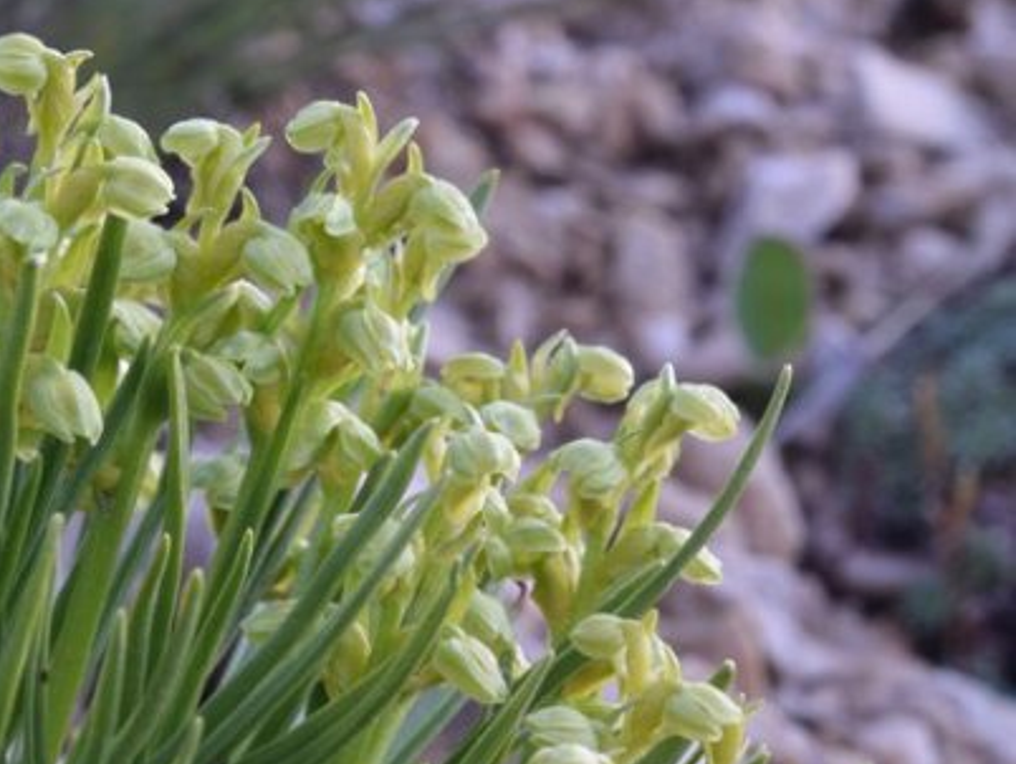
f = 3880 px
The picture puts pixel (852, 347) at a depth of 805mm.
The range from the camera to the broad green leaf at (774, 297) is 764mm.
Along the camera's viewing axis, pixel (309, 327) is 400mm out.
